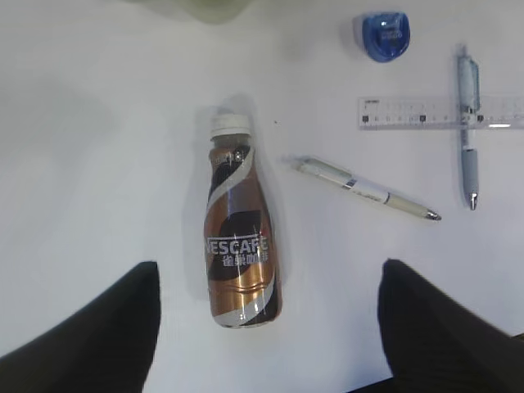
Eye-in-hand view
Q1. how far to the white cap seen at (228,123) from gripper tips in each direction
Measure in metres.
A1. left by 0.031 / up by 0.004 / forward by 0.208

Q2. How far away along the pointing direction is the coffee bottle seen at (241,247) from the gripper fingertips? Measure in metres.
A2. 0.159

Q3. What lateral offset separates the coffee bottle seen at (241,247) from the gripper's fingertips? Measure in metres.
A3. left by 0.019

